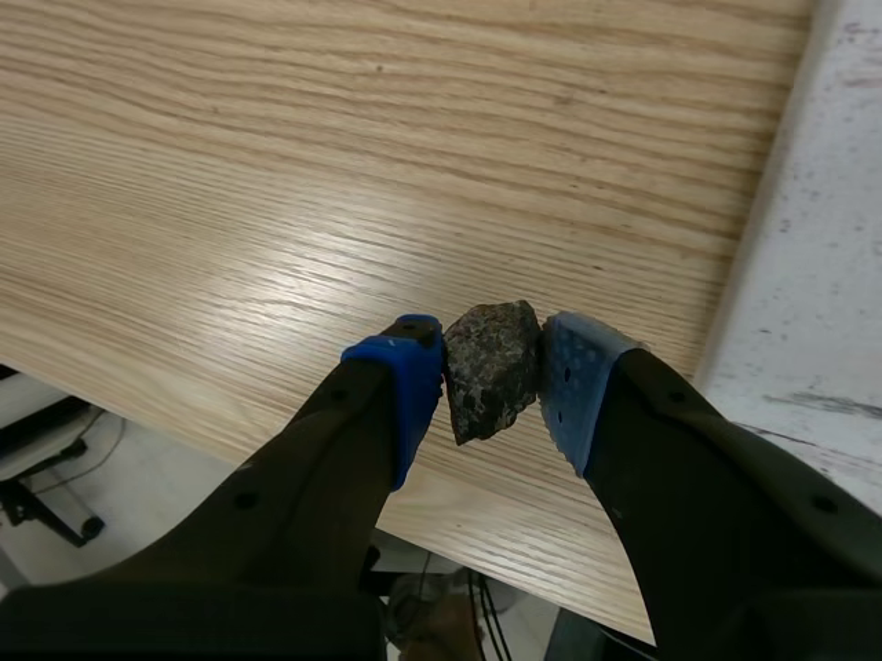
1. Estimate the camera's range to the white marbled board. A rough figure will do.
Roughly 0.10 m.
